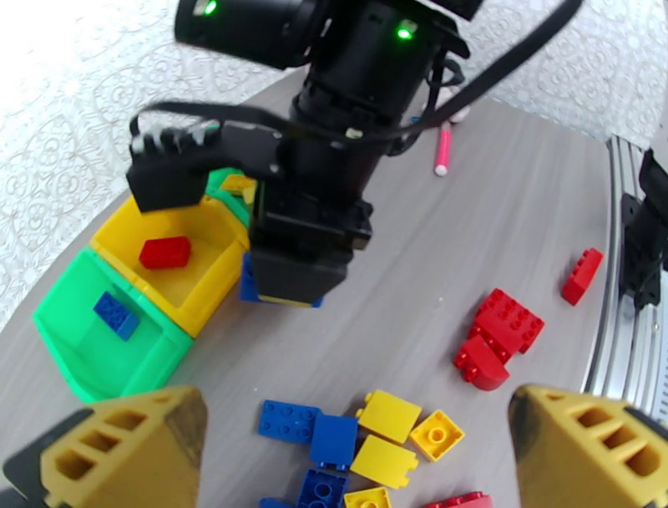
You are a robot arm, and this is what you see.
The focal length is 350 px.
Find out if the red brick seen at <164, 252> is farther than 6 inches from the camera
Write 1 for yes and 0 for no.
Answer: 1
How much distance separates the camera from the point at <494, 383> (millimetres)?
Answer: 250 millimetres
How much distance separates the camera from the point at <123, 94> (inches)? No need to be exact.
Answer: 18 inches
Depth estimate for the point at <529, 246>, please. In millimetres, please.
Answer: 365 millimetres
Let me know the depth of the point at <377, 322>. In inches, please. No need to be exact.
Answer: 13 inches
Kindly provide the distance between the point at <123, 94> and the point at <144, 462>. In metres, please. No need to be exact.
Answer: 0.61 metres
